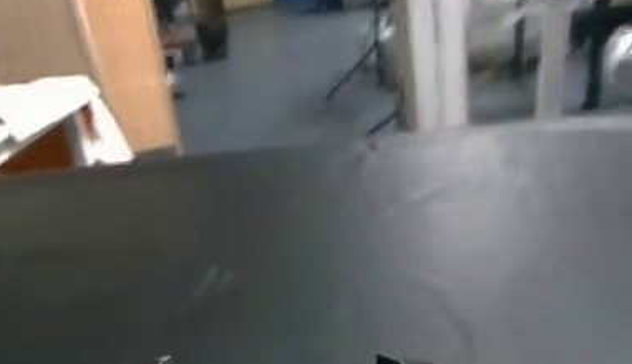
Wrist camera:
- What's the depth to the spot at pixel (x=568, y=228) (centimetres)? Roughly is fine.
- 42 cm
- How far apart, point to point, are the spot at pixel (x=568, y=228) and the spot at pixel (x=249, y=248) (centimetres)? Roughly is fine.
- 24 cm
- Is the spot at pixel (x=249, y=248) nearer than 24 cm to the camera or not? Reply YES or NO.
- NO
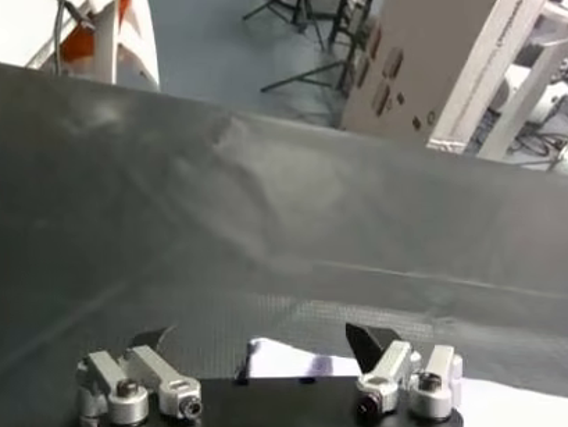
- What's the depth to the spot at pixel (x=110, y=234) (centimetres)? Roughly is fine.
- 26 cm
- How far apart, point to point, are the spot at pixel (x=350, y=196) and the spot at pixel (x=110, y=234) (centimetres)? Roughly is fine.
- 17 cm
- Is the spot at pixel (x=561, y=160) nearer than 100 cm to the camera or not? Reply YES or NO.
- NO
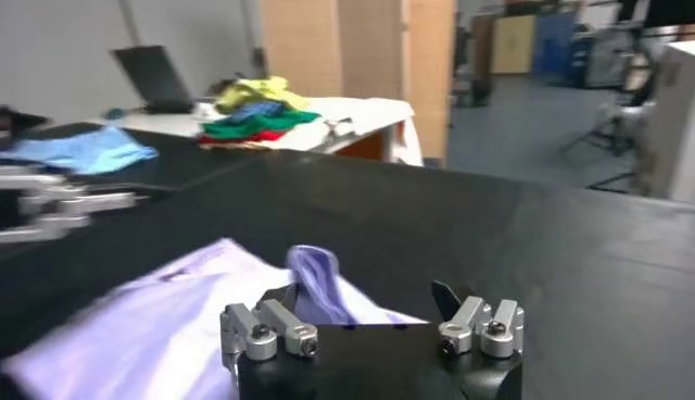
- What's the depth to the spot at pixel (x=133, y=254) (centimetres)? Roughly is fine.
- 43 cm
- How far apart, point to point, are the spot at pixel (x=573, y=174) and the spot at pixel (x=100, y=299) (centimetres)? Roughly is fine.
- 281 cm
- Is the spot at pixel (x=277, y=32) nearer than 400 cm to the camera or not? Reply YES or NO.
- YES
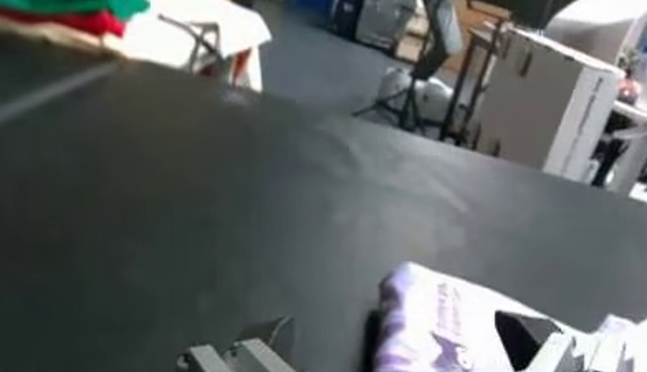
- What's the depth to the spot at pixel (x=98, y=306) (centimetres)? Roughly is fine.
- 25 cm
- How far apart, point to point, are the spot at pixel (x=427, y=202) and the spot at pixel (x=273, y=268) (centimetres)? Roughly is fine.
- 19 cm
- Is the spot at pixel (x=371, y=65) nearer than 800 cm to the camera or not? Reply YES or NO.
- YES
